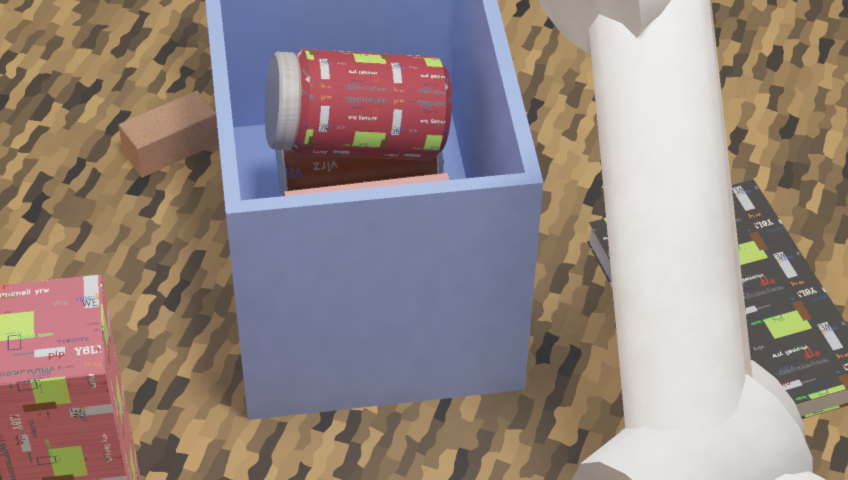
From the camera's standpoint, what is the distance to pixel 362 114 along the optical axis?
4.073ft

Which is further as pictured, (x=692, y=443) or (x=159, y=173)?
(x=159, y=173)

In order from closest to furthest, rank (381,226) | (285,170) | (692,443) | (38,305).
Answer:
(692,443) → (38,305) → (381,226) → (285,170)

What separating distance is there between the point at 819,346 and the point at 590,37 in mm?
470

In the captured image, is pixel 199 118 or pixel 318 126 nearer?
pixel 318 126

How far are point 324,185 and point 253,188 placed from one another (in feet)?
0.371

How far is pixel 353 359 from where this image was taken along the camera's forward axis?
1.243 m

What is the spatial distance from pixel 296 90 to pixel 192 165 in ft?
0.770

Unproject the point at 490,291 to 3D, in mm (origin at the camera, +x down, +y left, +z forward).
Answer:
(35, -45, 1208)

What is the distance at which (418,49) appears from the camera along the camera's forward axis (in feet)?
4.690

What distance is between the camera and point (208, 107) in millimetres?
1436

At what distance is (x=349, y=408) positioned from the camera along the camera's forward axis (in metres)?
1.285

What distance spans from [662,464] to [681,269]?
96 mm

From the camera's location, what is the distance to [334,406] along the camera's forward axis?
1.281 metres

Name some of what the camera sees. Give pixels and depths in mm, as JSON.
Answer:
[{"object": "jar", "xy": [358, 104], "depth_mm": 1240}]

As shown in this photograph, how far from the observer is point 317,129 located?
4.065ft

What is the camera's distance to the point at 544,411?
1.286 meters

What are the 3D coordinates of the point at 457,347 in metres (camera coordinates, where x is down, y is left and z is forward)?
(0.075, -0.023, 1.249)
